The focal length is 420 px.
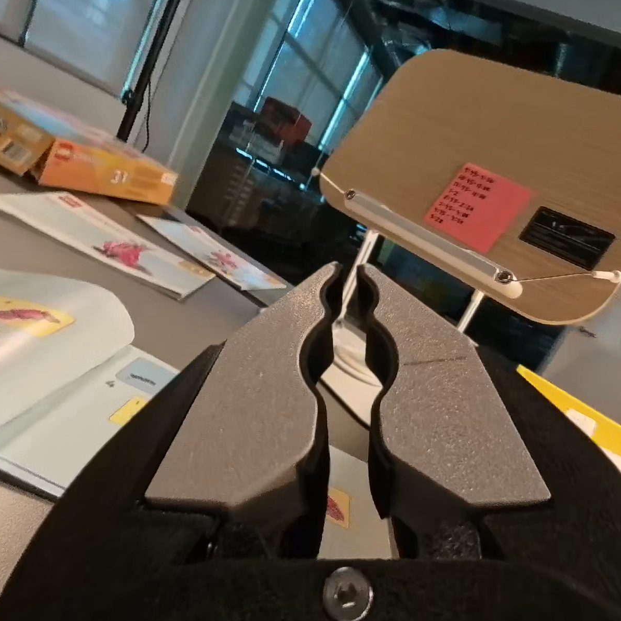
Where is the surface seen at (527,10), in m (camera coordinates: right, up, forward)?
(1.369, 1.870, 2.437)

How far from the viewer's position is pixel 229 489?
68 mm

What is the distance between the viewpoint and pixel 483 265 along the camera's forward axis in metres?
0.360

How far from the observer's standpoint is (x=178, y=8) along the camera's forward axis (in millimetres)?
3293

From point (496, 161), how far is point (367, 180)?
5.49 inches

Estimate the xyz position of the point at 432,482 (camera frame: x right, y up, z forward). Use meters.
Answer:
(0.020, -0.027, 0.065)

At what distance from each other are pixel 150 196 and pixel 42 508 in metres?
0.623

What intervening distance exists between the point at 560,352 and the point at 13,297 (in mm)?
4083

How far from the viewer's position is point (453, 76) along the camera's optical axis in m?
0.466

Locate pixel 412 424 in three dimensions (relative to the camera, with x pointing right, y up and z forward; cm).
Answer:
(1.9, -2.1, 7.5)

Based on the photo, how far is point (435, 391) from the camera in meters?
0.082

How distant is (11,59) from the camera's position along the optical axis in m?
2.730

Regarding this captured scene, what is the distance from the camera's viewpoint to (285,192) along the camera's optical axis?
14.856ft

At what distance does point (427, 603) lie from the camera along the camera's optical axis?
0.159 feet

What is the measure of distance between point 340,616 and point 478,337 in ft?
15.818

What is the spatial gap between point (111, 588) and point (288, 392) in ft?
0.130

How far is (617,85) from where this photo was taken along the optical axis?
3.251m
